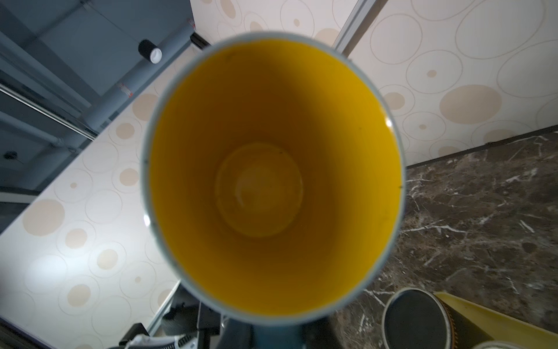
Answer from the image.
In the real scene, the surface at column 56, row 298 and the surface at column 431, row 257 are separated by 40.0 inches, point to point.
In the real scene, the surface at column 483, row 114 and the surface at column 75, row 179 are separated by 45.7 inches, point to point.
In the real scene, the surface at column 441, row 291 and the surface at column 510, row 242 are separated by 5.3 inches, point to point.
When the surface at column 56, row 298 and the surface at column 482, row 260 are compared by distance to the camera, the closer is the surface at column 482, row 260.
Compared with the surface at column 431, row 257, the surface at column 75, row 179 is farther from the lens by 8.4 inches.
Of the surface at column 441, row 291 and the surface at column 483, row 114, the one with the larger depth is the surface at column 483, row 114.
